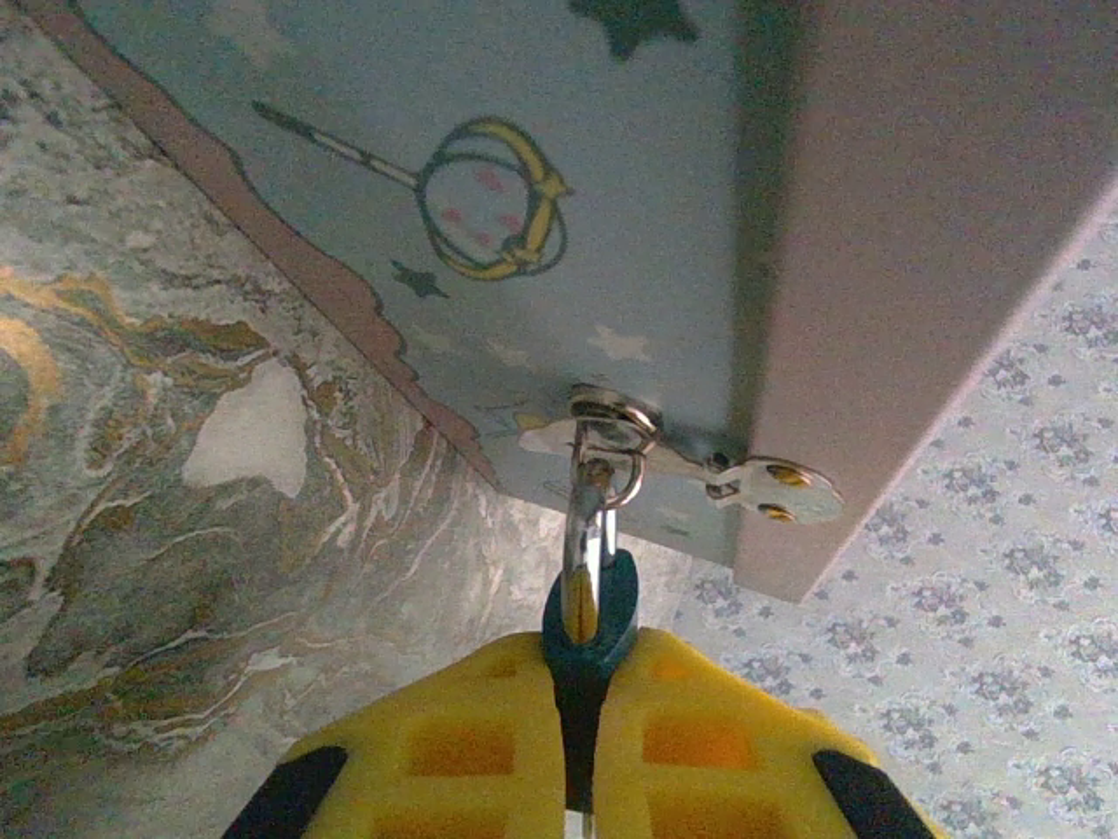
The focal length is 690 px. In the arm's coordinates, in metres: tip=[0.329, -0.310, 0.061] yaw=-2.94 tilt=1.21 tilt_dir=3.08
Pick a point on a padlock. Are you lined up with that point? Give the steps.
Padlock: at (589, 612)
Where the gripper would land if it went straight down: (305, 579)
Gap right in the image ≈ -0.001 m
Gap up in the image ≈ 0.017 m, ignoring height (the point only appears below the landing spot because of the viewpoint)
Image right, in the arm's axes = (cos(yaw), sin(yaw)) = (cos(-2.94), sin(-2.94)) = (-0.980, -0.200)
Image up, in the arm's axes = (-sin(yaw), cos(yaw)) = (0.200, -0.980)
Move = gap right × image right + gap up × image up = -0.001 × (-0.980, -0.200) + 0.017 × (0.200, -0.980) = (0.004, -0.016) m
Goal = tip + move = (0.329, -0.310) + (0.004, -0.016) = (0.333, -0.326) m
Length of the move = √(0.004² + (-0.016)²) = 0.016 m
Lined up (within 0.02 m)? 0.016 < 0.02, so yes
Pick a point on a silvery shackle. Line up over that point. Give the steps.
Silvery shackle: at (591, 516)
Where the gripper would land if it went straight down: (305, 579)
Gap right in the image ≈ 0.007 m
Gap up in the image ≈ 0.025 m
Image right, in the arm's axes = (cos(yaw), sin(yaw)) = (cos(-2.94), sin(-2.94)) = (-0.980, -0.200)
Image up, in the arm's axes = (-sin(yaw), cos(yaw)) = (0.200, -0.980)
Move = gap right × image right + gap up × image up = 0.007 × (-0.980, -0.200) + 0.025 × (0.200, -0.980) = (-0.002, -0.026) m
Goal = tip + move = (0.329, -0.310) + (-0.002, -0.026) = (0.327, -0.336) m
Length of the move = √((-0.002)² + (-0.026)²) = 0.026 m
Lined up before the move (within 0.02 m)? 0.026 ≥ 0.02, so no
